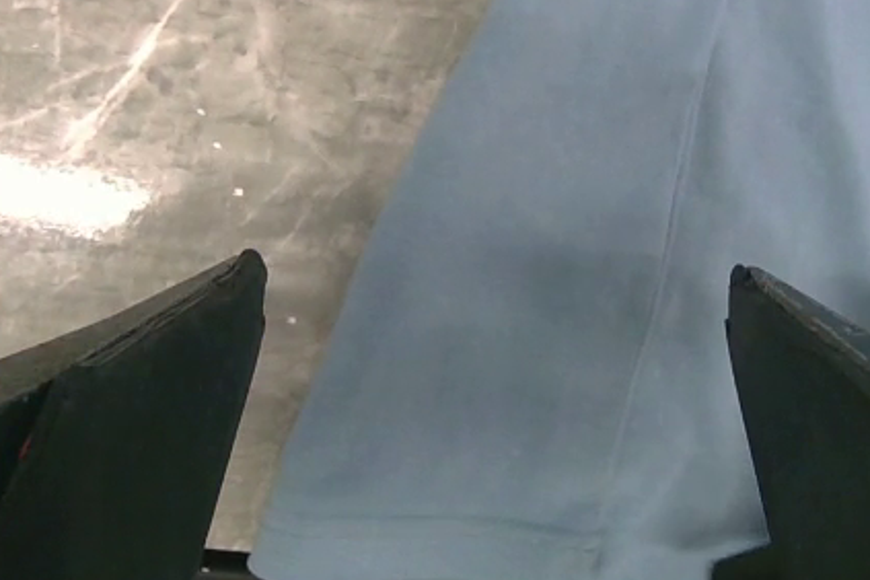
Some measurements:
Along the approach direction, how far must the gripper still advance to reach the cloth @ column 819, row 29? Measure in centimeters. Answer in JSON.
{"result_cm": 15.2}

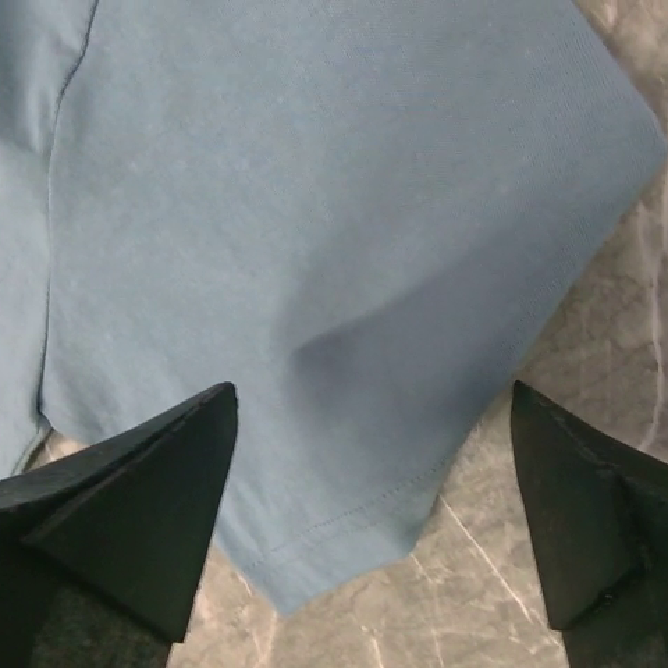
Along the approach direction, how far must the gripper still advance to reach the cloth @ column 331, row 208? Measure in centimeters. Answer in JSON.
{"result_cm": 4.4}

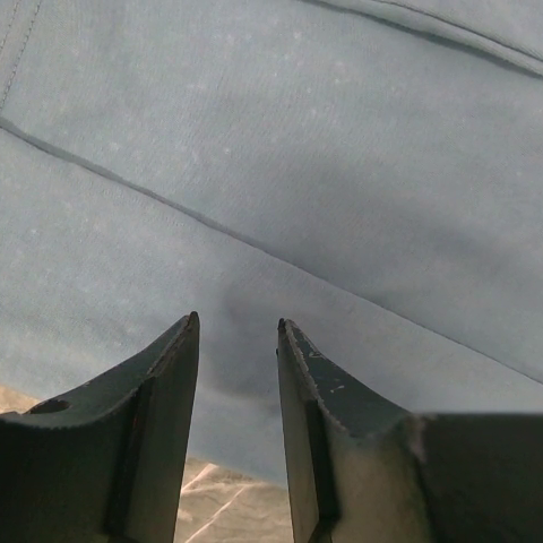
Along the approach direction, how far must the gripper still advance to reach the cloth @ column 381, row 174? Measure in centimeters. Answer in JSON.
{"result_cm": 6.0}

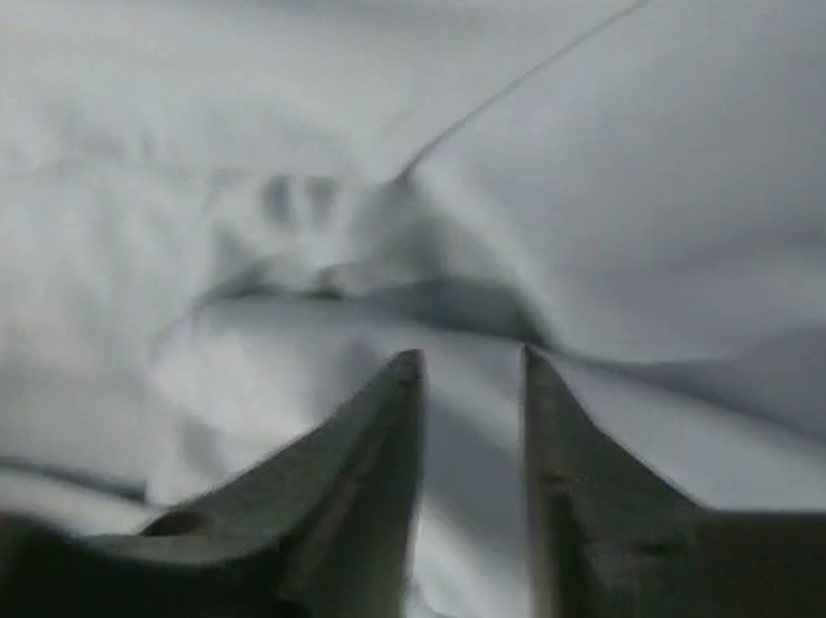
Along the approach direction, how far must the gripper still advance to reach the cloth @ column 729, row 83? Measure in centimeters. Answer in JSON.
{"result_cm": 5.3}

